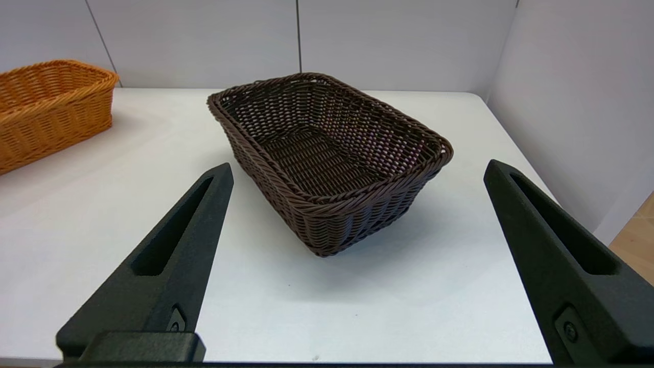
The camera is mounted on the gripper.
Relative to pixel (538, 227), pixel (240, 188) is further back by 34.1 centimeters.
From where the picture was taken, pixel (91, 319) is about 6.5 centimeters away.
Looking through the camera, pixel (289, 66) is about 66.8 centimeters away.
